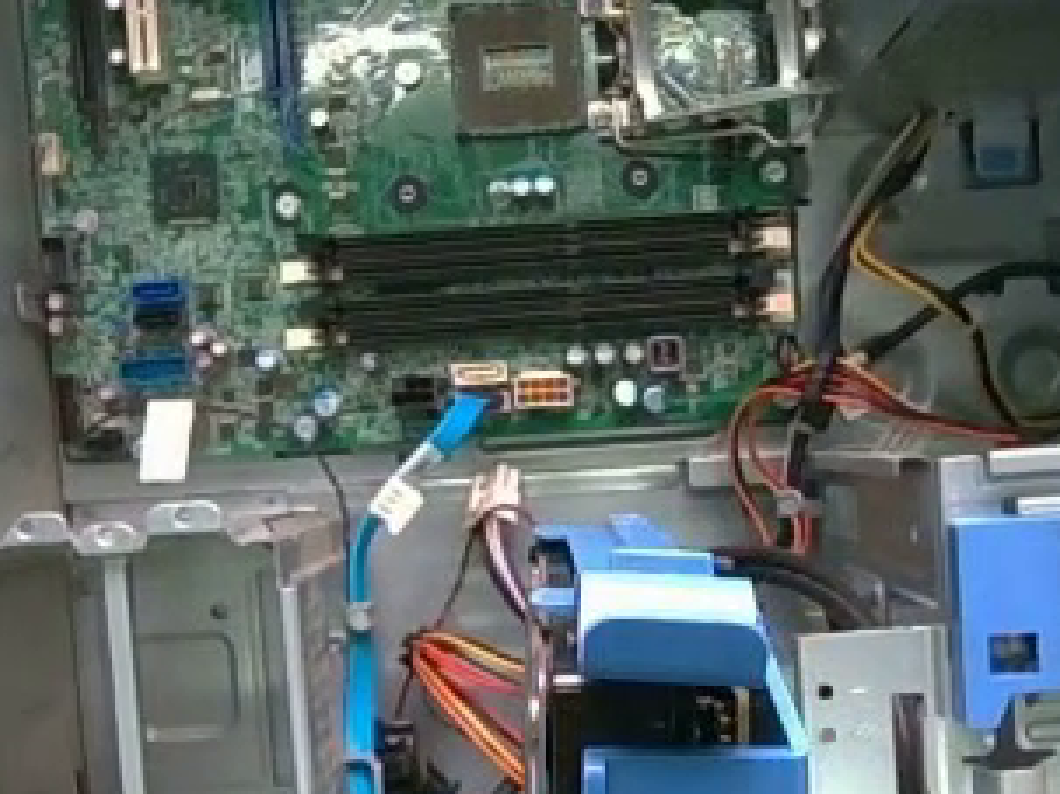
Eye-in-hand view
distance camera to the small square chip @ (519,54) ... 44 centimeters
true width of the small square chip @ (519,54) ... 4 centimeters
